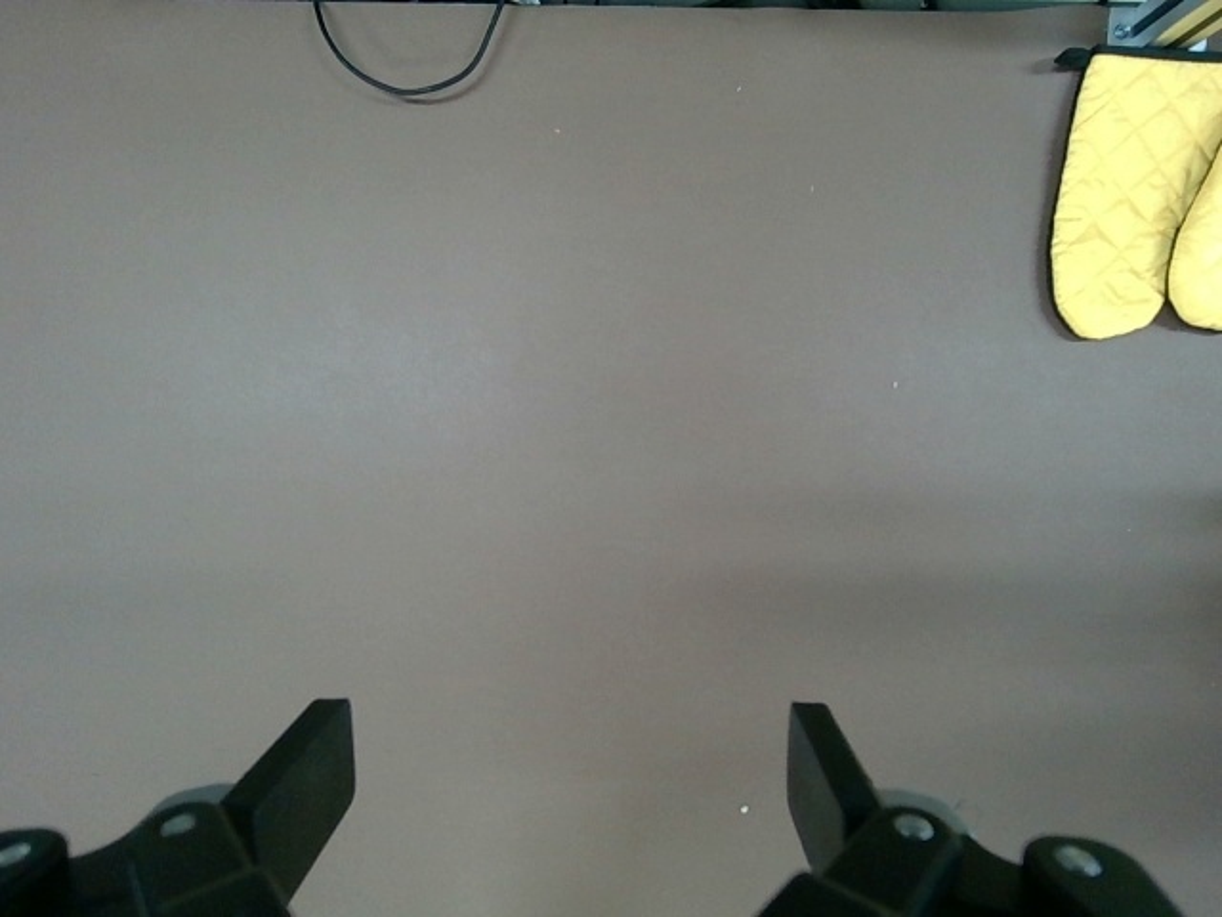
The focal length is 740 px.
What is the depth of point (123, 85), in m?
0.620
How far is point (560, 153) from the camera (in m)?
0.622
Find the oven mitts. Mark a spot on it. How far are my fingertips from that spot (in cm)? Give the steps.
Where the fingertips would meet: at (570, 746), depth ≈ 16.4 cm
Oven mitts: at (1142, 190), depth ≈ 60.9 cm
Ahead = object depth - fingertip depth = 60.9 - 16.4 = 44.5 cm
Right of the fingertips ≈ 44.7 cm
Down from the fingertips ≈ -29.2 cm
Total distance = √(ahead² + right² + down²) = √(44.5² + 44.7² + (-29.2)²) = 69.5 cm
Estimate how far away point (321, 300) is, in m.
0.628
